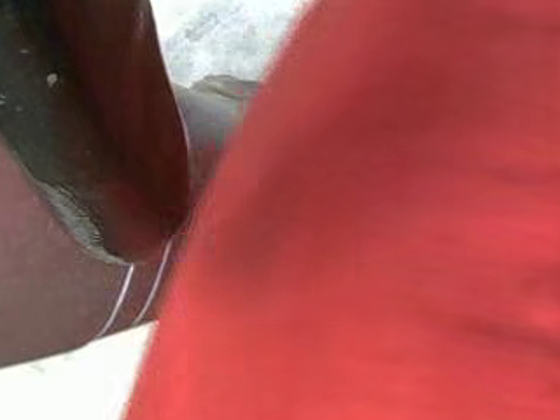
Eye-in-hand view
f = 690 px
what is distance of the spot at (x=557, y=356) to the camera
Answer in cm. 7 cm
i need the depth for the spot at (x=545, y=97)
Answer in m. 0.08 m
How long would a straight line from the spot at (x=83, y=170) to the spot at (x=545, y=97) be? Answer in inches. 2 in
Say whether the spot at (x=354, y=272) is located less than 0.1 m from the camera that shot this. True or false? true
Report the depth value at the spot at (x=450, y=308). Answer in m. 0.08 m
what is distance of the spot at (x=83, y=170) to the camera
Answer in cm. 7 cm
